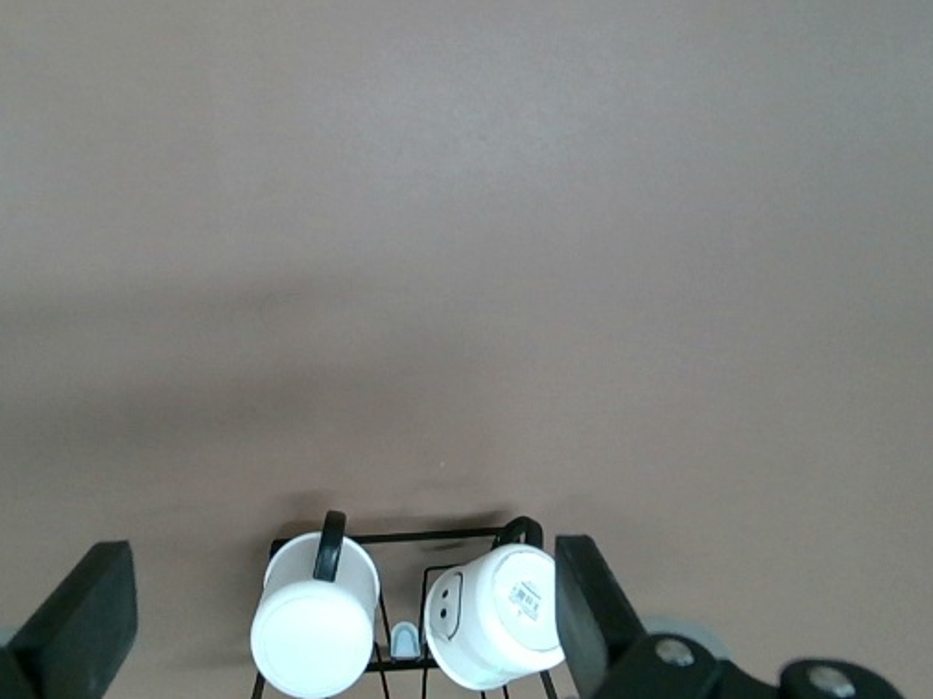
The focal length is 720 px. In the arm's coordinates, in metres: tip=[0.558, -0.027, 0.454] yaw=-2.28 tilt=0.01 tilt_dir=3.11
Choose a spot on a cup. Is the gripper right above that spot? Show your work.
Cup: pixel (321, 591)
Spot straight below the gripper: (372, 293)
Gap right in the picture ≈ -0.037 m
Gap up in the picture ≈ -0.191 m
Picture right, in the arm's axes = (cos(yaw), sin(yaw)) = (cos(-2.28), sin(-2.28)) = (-0.651, -0.759)
Picture up, in the arm's axes = (-sin(yaw), cos(yaw)) = (0.759, -0.651)
Move = gap right * picture right + gap up * picture up = -0.037 * (-0.651, -0.759) + (-0.191) * (0.759, -0.651) = (-0.121, 0.152) m
Target = tip + move = (0.558, -0.027) + (-0.121, 0.152) = (0.437, 0.125) m
Length of the move = sqrt((-0.121)^2 + 0.152^2) = 0.194 m
Lined up (within 0.02 m)? 0.194 >= 0.02, so no
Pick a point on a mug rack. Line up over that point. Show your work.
Mug rack: pixel (522, 528)
Spot straight below the gripper: (372, 293)
Gap right in the picture ≈ 0.119 m
Gap up in the picture ≈ -0.185 m
Picture right, in the arm's axes = (cos(yaw), sin(yaw)) = (cos(-2.28), sin(-2.28)) = (-0.651, -0.759)
Picture up, in the arm's axes = (-sin(yaw), cos(yaw)) = (0.759, -0.651)
Move = gap right * picture right + gap up * picture up = 0.119 * (-0.651, -0.759) + (-0.185) * (0.759, -0.651) = (-0.218, 0.030) m
Target = tip + move = (0.558, -0.027) + (-0.218, 0.030) = (0.340, 0.003) m
Length of the move = sqrt((-0.218)^2 + 0.030^2) = 0.220 m
Lined up to begin with (within 0.02 m)? 0.220 >= 0.02, so no
